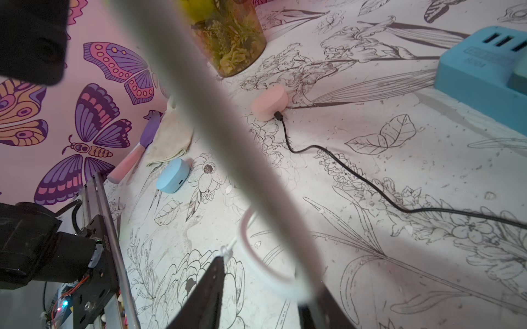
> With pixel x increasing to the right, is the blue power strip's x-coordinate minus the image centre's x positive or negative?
positive
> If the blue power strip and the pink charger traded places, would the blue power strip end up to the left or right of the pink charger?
left
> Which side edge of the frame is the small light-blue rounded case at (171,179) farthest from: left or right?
right
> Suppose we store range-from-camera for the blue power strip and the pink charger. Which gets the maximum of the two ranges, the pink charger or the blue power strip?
the pink charger
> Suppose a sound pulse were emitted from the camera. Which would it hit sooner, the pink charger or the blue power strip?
the blue power strip
